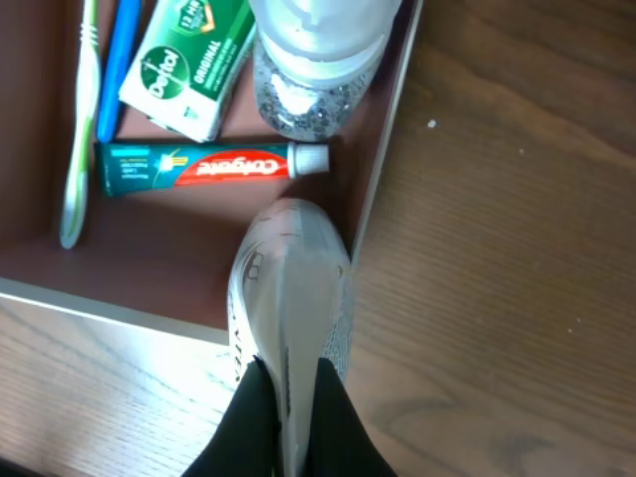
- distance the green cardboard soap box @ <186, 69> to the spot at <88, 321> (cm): 19.3
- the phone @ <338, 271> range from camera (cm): Phone not found
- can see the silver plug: No
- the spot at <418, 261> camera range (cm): 28.3
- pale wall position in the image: Can't see any pale wall
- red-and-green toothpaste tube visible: Yes
